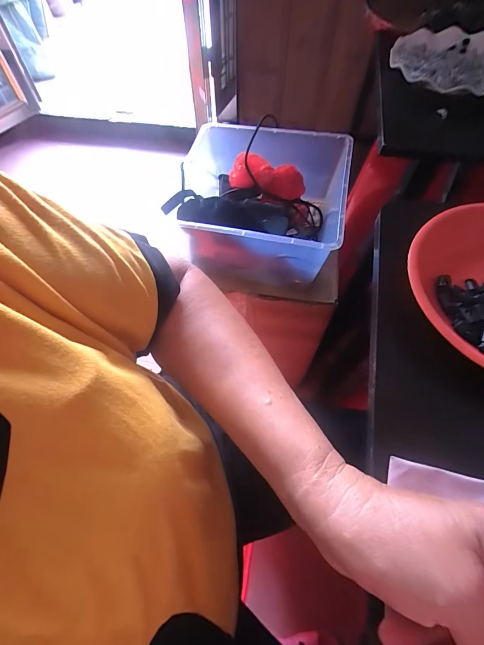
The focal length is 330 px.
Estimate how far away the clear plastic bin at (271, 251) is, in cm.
63.9
